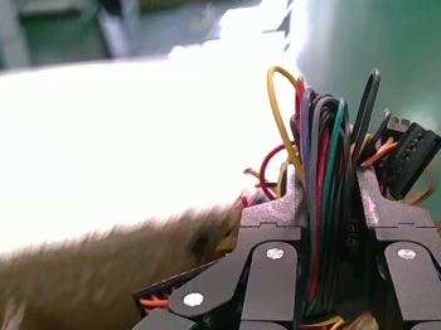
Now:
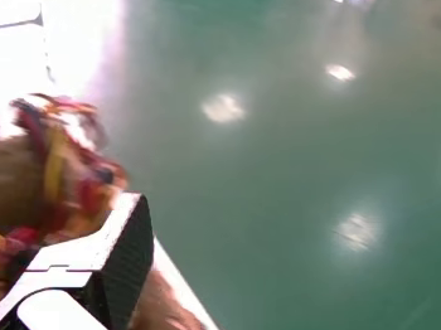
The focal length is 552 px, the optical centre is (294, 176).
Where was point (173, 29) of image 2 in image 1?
[397, 45]
